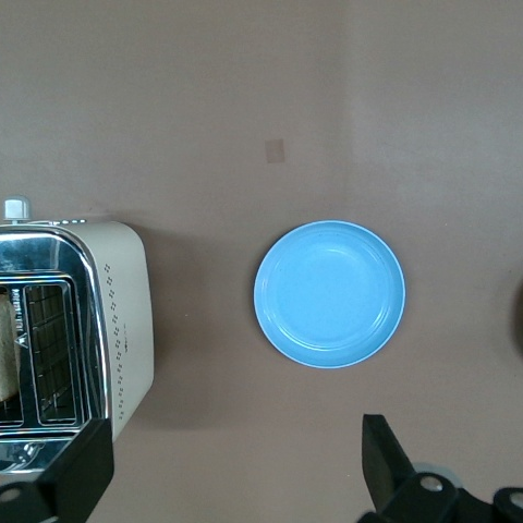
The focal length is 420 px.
1. If I push the toaster seen at 71,275 from its right side, will it move away from the centre or toward the centre of the photo? Answer in JSON.
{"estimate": "away from the centre"}
2. Turning the picture 90 degrees clockwise into portrait, which half would hold the toaster seen at 71,275, the bottom or top? Answer in JSON.
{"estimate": "top"}
